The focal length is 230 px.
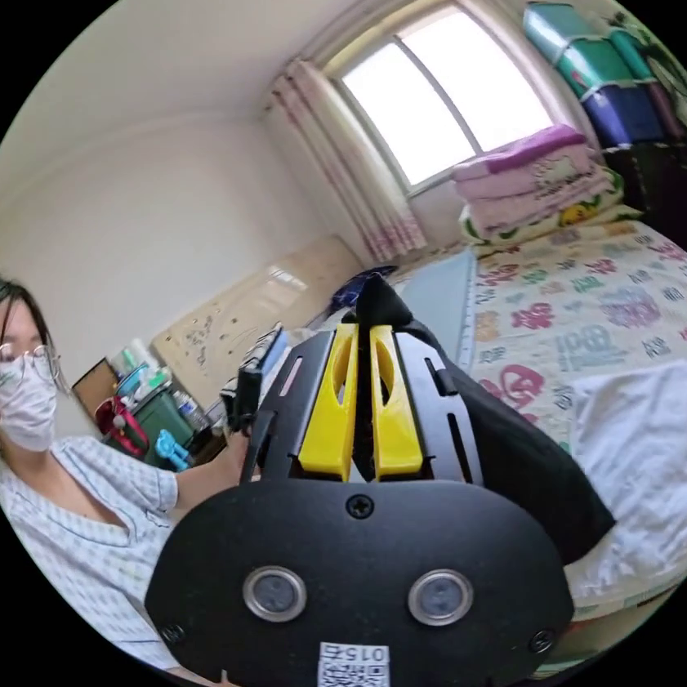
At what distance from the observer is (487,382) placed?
0.700m

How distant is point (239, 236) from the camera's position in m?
2.401

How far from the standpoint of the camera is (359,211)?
2.716m

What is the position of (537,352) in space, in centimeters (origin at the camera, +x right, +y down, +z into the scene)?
(69.7, 4.3, 64.1)

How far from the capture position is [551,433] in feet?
1.378

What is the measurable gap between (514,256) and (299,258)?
8.109 ft

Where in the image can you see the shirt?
(534, 471)

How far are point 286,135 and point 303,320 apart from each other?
272.3 cm

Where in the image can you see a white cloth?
[657,454]

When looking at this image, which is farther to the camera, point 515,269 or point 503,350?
point 515,269

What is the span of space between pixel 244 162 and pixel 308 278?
190.2 cm

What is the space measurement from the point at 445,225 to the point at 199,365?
3.076 m

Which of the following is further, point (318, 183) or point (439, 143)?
point (318, 183)

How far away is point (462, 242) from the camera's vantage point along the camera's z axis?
2.276 metres

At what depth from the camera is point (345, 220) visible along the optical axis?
2980 millimetres

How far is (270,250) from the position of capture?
2.676m

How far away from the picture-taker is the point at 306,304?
108.88 inches

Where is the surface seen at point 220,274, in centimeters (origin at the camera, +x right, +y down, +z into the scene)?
(-135.9, -73.1, 226.4)

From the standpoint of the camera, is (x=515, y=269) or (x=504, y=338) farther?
(x=515, y=269)
